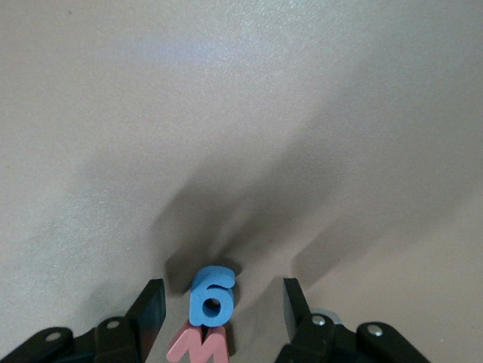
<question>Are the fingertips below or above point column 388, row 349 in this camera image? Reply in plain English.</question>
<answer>In the camera image, the fingertips are above point column 388, row 349.</answer>
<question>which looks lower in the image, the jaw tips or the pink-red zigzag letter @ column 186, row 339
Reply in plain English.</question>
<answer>In the image, the pink-red zigzag letter @ column 186, row 339 appears lower than the jaw tips.</answer>
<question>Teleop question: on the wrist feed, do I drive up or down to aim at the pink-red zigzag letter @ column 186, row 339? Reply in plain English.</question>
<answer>In the picture, down.</answer>
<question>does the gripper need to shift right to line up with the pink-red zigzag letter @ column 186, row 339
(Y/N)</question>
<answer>N.</answer>
